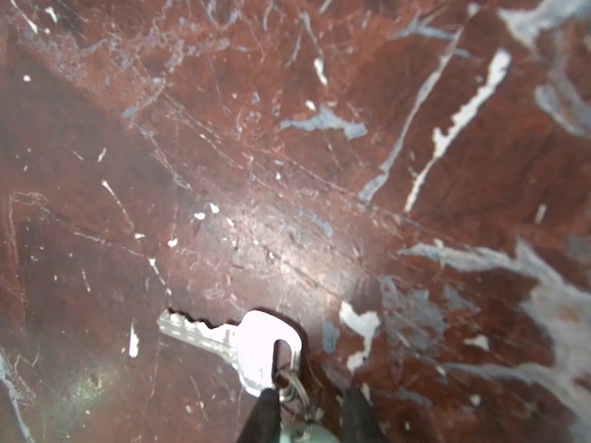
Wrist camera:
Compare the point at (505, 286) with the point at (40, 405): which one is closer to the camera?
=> The point at (505, 286)
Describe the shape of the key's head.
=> Rounded, with a large opening
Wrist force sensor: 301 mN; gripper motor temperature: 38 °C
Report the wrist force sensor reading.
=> The wrist force sensor reads 301 mN.
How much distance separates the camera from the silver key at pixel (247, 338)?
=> 10.7 centimetres
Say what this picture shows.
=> A silver key on a ring lies on a reddish-brown, marble-patterned surface, with dark gripper tips at the bottom edge.
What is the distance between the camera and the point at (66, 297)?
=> 14.4 centimetres
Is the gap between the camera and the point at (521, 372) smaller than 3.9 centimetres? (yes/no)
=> No
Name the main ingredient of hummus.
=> Chickpeas
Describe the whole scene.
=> A reddish-brown surface with white and grey veins and patches fills the view, with a soft glare near the middle. A silver key attached to a metal ring lies in the lower part, and dark gripper tips reach in from the bottom edge. Something pale greenish is partly visible between the tips.
